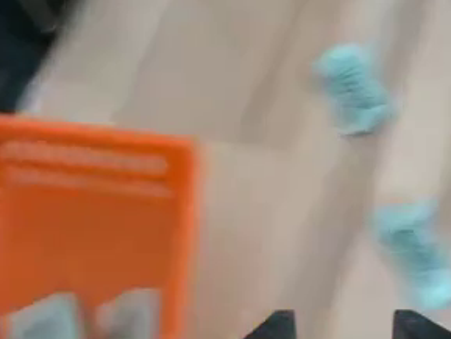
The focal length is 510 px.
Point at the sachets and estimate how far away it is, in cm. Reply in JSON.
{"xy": [415, 256], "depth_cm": 25.6}
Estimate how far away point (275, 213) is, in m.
0.26
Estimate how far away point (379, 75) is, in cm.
27.8
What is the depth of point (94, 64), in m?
0.26
